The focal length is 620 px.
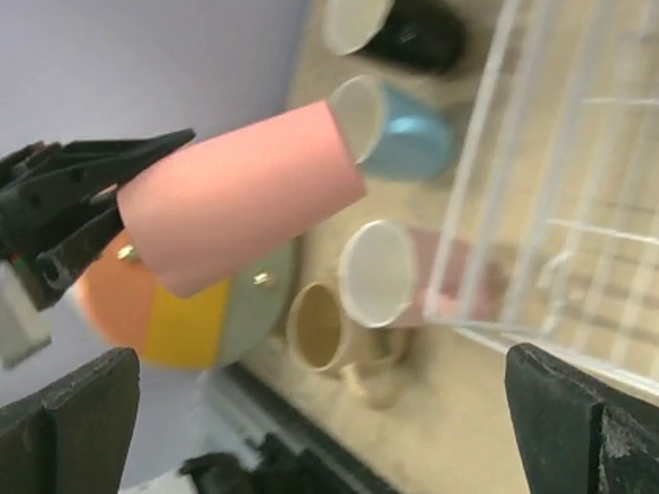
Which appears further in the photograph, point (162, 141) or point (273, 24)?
point (273, 24)

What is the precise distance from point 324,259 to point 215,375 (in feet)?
0.94

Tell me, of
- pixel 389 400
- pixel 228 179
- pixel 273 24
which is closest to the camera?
pixel 228 179

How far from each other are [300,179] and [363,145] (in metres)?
0.23

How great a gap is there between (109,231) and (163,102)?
1.576 ft

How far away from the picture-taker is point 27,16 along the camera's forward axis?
2.232ft

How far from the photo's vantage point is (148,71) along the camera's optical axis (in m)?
0.76

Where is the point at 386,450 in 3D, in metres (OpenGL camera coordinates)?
(0.056, -0.202, -0.597)

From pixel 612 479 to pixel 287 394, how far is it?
0.67 m

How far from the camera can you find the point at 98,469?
0.12m

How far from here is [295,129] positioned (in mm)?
344

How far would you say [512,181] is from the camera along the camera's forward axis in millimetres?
524

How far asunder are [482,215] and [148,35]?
468 mm

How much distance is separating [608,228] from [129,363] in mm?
398

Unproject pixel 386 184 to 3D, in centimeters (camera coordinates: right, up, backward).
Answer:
(5.9, 6.5, -65.1)

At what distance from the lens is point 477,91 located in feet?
1.86

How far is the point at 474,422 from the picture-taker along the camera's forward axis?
1.699 ft

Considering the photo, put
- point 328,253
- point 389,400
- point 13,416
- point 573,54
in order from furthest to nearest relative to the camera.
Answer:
point 328,253 → point 389,400 → point 573,54 → point 13,416

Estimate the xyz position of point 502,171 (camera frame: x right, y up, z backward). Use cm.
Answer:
(14.7, 6.4, -53.0)

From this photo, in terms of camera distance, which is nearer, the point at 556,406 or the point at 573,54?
the point at 556,406

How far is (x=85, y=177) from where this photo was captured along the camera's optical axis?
330 mm

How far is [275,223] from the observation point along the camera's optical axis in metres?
0.35

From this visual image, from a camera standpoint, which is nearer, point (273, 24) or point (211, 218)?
point (211, 218)
